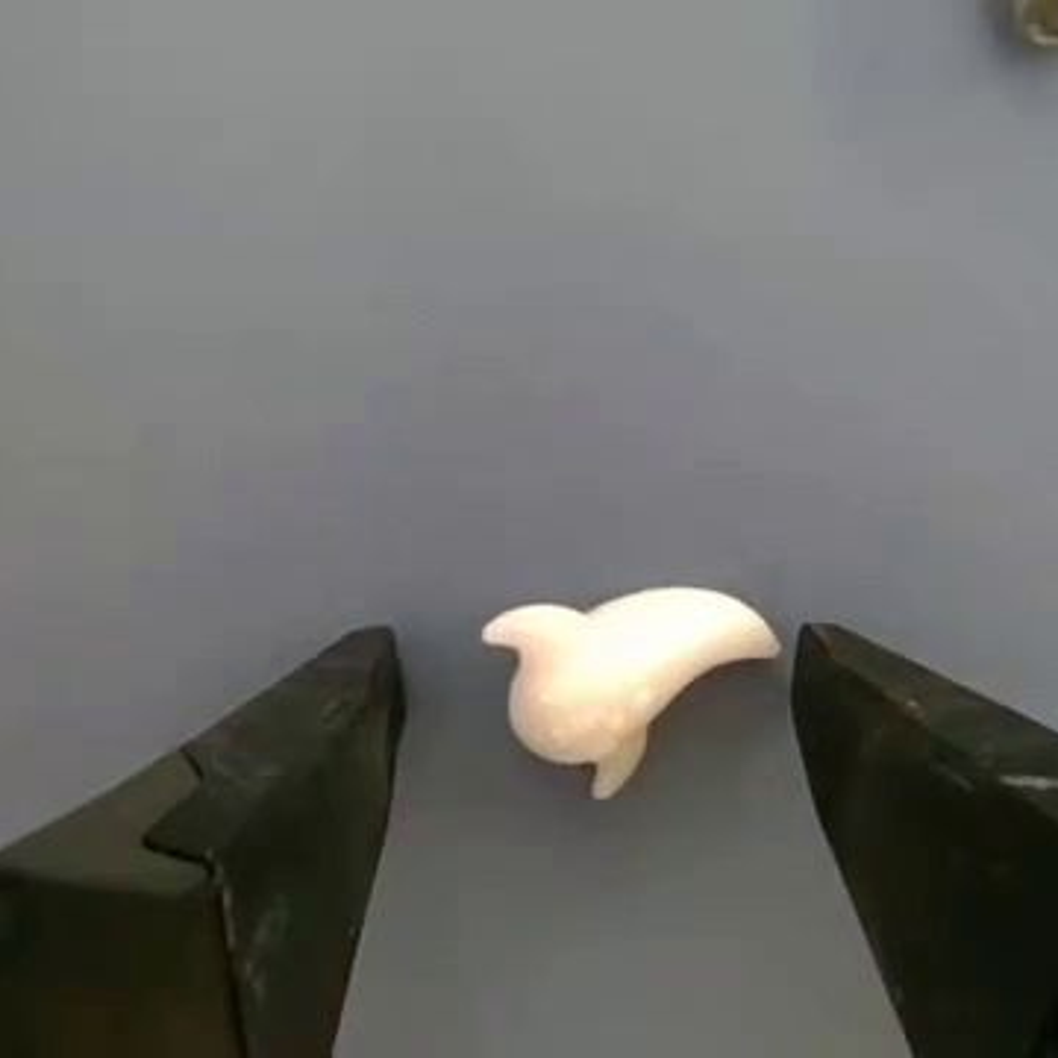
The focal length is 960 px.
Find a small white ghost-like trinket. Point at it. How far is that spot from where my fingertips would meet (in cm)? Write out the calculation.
Where the fingertips would meet: pixel (593, 686), depth ~ 10.9 cm
Small white ghost-like trinket: pixel (612, 659), depth ~ 9.8 cm
Ahead = object depth - fingertip depth = 9.8 - 10.9 = -1.1 cm
Right of the fingertips ~ 0.1 cm
Down from the fingertips ~ -0.5 cm
Distance = sqrt(ahead**2 + right**2 + down**2) = sqrt((-1.1)**2 + 0.1**2 + (-0.5)**2) = 1.2 cm
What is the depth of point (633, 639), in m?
0.099
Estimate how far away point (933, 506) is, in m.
0.105
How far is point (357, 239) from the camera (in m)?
0.101
